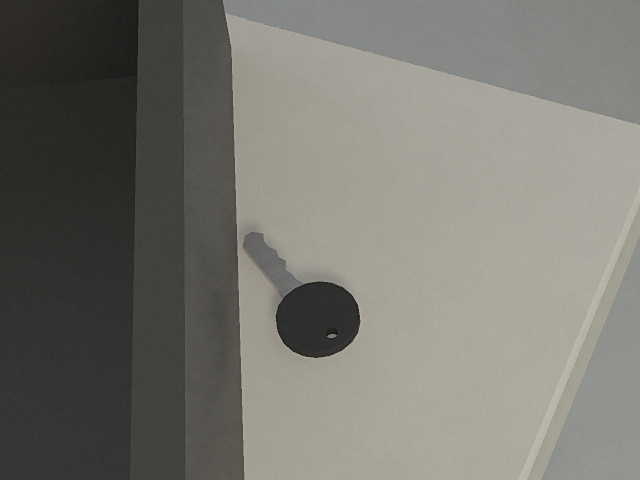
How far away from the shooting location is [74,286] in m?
0.529

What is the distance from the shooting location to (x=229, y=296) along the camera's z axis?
19.36 inches

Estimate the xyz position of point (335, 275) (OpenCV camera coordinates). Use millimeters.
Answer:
(5, 12, 526)

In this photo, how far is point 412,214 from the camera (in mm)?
539

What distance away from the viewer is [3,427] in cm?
49.9

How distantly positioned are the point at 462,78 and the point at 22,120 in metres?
0.158

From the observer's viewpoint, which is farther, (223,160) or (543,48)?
(543,48)

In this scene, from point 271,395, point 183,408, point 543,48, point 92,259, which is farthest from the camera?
point 543,48

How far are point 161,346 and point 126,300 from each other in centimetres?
15.5

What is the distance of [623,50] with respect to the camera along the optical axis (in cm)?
171.5

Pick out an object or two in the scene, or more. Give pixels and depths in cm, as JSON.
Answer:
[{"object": "key", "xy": [306, 305], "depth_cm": 51.6}]

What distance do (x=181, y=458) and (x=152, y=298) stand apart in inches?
1.74

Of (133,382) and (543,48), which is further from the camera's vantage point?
(543,48)

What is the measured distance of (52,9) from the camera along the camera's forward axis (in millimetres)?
554

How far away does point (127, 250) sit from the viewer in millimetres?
536

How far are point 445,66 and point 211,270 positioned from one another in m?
1.302

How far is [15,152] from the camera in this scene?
1.857 feet

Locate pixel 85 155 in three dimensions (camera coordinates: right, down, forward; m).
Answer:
(-0.082, -0.030, 0.563)
